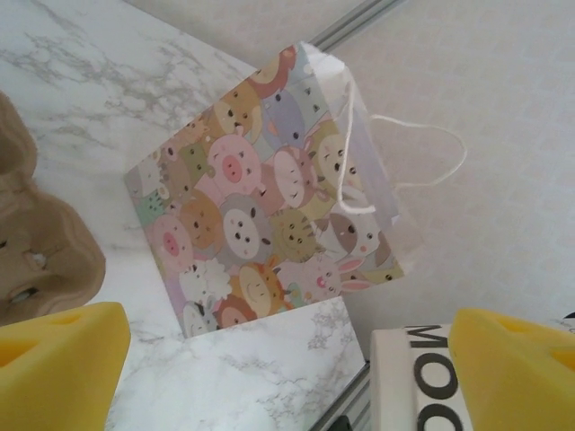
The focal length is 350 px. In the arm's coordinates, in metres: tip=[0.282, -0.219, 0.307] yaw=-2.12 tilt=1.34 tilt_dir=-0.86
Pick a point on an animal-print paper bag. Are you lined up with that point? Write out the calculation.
Animal-print paper bag: at (270, 198)
Where the gripper would land if lowered vertically: left of the image
Gap right in the image ~ 0.107 m
Gap up in the image ~ 0.174 m
Image right, in the arm's axes = (cos(yaw), sin(yaw)) = (cos(-2.12), sin(-2.12)) = (-0.522, -0.853)
Image up, in the arm's axes = (-sin(yaw), cos(yaw)) = (0.853, -0.522)
Move = gap right * image right + gap up * image up = 0.107 * (-0.522, -0.853) + 0.174 * (0.853, -0.522) = (0.093, -0.182) m
Goal = tip + move = (0.282, -0.219) + (0.093, -0.182) = (0.375, -0.401) m
Distance to move = sqrt(0.093**2 + (-0.182)**2) = 0.204 m
Lined up (within 0.02 m)? 0.204 >= 0.02, so no
